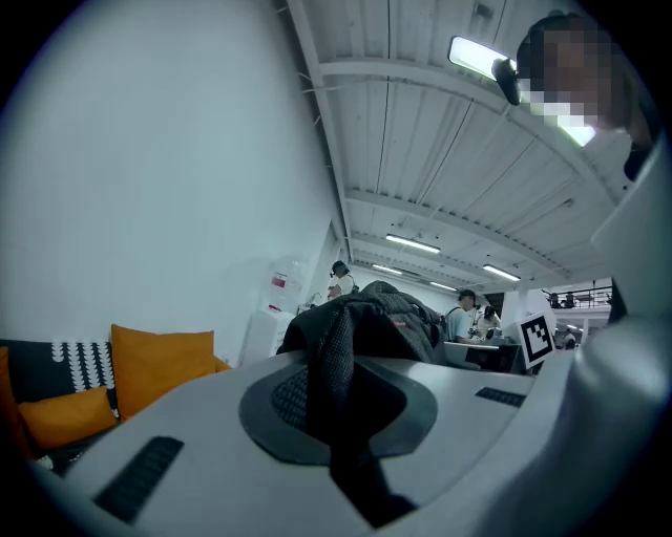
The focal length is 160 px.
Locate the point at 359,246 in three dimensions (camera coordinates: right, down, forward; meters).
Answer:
(0.802, -0.638, 4.495)

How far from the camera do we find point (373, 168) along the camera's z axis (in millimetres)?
1978

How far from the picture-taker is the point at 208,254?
2.520 ft

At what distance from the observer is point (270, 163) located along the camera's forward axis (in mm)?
1018

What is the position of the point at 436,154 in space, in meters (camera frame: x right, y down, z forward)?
(1.192, -1.310, 1.379)

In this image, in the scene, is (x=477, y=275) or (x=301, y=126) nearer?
(x=301, y=126)

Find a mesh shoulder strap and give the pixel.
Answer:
(336, 384)

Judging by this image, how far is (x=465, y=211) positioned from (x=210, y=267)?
3.238 meters

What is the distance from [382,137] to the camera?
145.2 cm

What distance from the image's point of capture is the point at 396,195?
2.375 metres

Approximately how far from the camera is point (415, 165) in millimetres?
1655

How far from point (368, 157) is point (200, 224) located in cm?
206.4

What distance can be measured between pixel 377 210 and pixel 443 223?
1.271 m

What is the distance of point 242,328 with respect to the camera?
1189 mm

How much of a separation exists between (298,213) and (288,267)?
28.44 inches

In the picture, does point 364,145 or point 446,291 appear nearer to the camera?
point 364,145

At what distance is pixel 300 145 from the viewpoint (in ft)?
4.217

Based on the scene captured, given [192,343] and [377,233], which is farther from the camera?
[377,233]
